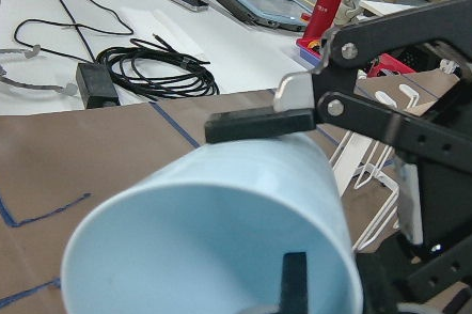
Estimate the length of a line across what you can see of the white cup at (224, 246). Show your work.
Actual size ~ 7.9 cm
Edge pixels: (67, 246), (350, 246)
Size in pixels = 350 - 67 = 283 px
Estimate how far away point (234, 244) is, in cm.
20.0
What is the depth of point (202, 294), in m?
0.18
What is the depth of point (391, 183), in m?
0.73
